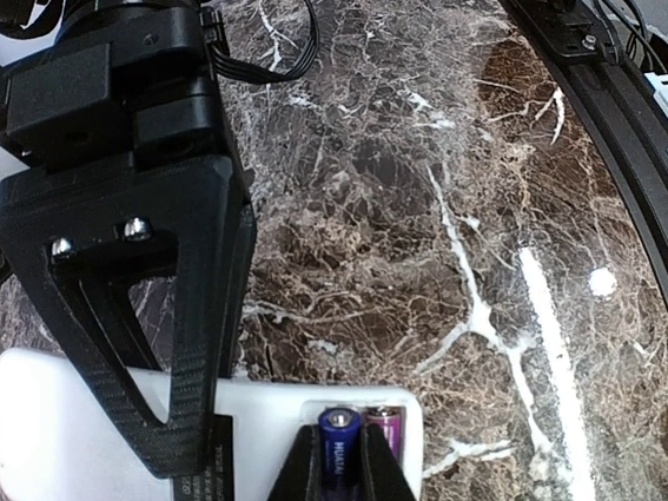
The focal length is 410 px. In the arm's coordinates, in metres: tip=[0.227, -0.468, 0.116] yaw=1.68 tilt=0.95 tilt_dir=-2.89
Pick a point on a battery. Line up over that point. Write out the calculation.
Battery: pixel (339, 423)
Going straight down, the gripper lands at: (341, 440)
Gap right in the picture ≈ 0.002 m
Gap up in the picture ≈ 0.004 m
Picture right, in the arm's axes = (cos(yaw), sin(yaw)) = (cos(1.68), sin(1.68)) = (-0.109, 0.994)
Picture up, in the arm's axes = (-sin(yaw), cos(yaw)) = (-0.994, -0.109)
Move = gap right * picture right + gap up * picture up = 0.002 * (-0.109, 0.994) + 0.004 * (-0.994, -0.109) = (-0.004, 0.002) m
Target = tip + move = (0.227, -0.468) + (-0.004, 0.002) = (0.223, -0.466) m
Distance to move = sqrt((-0.004)^2 + 0.002^2) = 0.004 m
Already lined up (within 0.02 m)? 0.004 < 0.02, so yes
